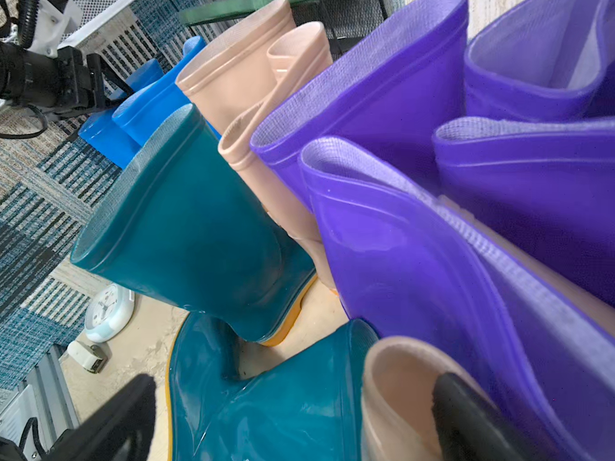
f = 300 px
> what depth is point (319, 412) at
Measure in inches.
8.7 in
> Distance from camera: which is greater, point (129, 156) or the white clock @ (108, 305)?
the white clock @ (108, 305)
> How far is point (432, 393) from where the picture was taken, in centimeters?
11.1 cm
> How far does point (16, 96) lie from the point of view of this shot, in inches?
12.6 in
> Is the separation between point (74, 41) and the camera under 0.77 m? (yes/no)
yes
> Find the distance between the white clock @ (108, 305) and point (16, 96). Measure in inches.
15.0 in
